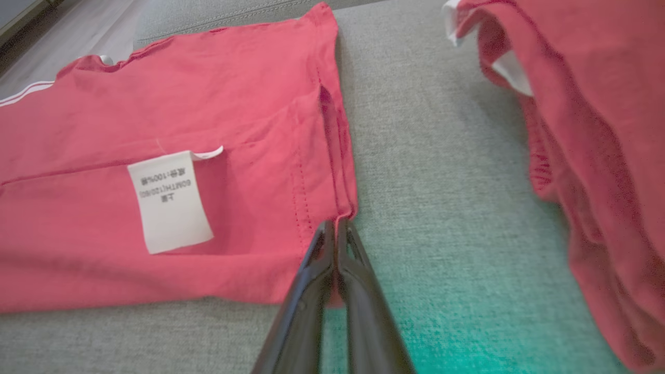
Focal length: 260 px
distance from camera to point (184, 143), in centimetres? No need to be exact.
The range from the camera to point (184, 143) is 14 cm.
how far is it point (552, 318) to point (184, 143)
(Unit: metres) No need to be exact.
The distance of point (552, 318) from point (184, 143) is about 0.18 m.
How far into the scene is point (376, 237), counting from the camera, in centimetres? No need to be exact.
The distance between the lens and point (376, 237) is 10 cm.
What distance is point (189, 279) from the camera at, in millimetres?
In camera coordinates, point (189, 279) has a depth of 101 mm.
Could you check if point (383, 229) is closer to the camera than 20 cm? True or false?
true
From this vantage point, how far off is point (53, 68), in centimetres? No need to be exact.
The distance from the camera to point (53, 68) is 127 cm.
